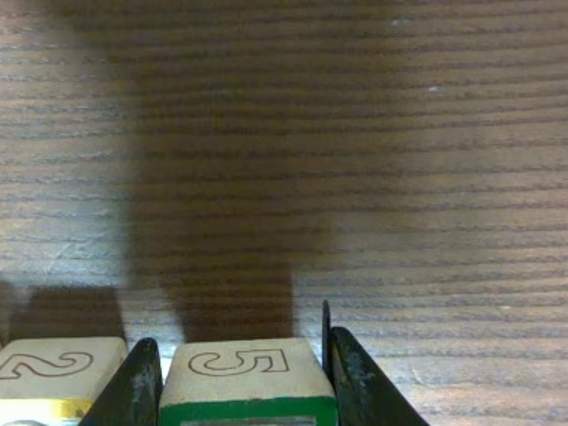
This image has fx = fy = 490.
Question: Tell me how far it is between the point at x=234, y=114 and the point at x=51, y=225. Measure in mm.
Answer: roughly 52 millimeters

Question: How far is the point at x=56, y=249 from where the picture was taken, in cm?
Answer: Depth: 11.5 centimeters.

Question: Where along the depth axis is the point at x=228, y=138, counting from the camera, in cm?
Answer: Maybe 11.6 centimeters.

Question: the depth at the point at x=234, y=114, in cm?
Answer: Estimated at 11.5 centimeters.

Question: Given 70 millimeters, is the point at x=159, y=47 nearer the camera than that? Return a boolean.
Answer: false

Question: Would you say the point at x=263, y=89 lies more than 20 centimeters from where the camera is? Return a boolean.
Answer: false

